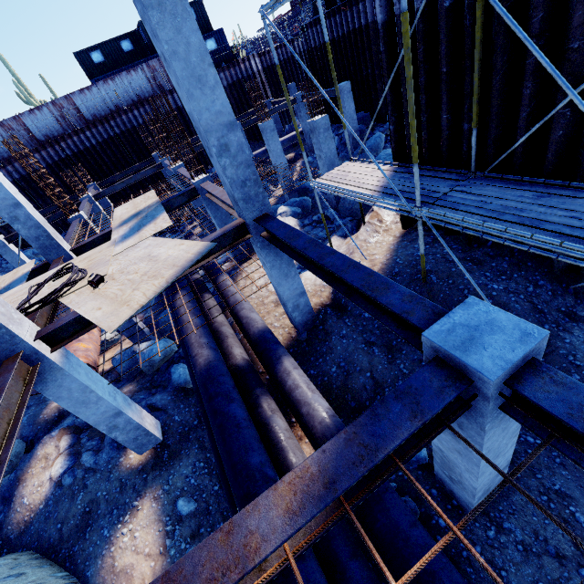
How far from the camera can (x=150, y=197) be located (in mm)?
10820

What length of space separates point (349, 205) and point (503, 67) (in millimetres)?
7393

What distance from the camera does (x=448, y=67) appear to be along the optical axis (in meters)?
5.41

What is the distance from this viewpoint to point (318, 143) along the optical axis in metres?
11.4

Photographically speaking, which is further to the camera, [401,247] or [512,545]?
[401,247]

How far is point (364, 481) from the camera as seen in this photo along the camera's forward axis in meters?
2.24

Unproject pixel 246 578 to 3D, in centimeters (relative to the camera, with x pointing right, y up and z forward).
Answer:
(-32, -201, 204)

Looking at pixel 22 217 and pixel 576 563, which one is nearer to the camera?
pixel 576 563

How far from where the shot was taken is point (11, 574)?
5621 mm

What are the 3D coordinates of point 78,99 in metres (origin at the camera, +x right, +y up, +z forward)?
(-17.12, 15.51, 23.47)

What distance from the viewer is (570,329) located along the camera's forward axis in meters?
5.25

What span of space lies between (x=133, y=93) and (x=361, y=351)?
29787mm

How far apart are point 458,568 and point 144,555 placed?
233 inches

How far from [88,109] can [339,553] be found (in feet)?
99.1

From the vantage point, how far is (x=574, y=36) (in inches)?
152

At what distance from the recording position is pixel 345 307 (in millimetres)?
8055

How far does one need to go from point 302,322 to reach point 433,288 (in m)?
3.32

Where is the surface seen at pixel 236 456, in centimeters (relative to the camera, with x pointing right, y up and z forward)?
(-84, -252, 446)

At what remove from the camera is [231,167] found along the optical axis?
5359 mm

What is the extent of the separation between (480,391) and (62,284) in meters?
7.70

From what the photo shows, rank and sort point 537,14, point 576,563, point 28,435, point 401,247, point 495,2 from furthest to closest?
point 28,435, point 401,247, point 537,14, point 576,563, point 495,2

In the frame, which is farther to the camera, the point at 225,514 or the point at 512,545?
the point at 225,514

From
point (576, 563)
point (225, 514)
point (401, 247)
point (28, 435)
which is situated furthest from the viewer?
point (28, 435)
